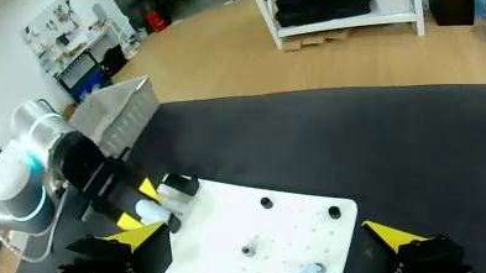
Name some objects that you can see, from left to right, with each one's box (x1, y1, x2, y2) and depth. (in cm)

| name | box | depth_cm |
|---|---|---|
| white plastic crate | [69, 77, 160, 156] | 67.2 |
| white metal shelf | [278, 11, 417, 38] | 162.6 |

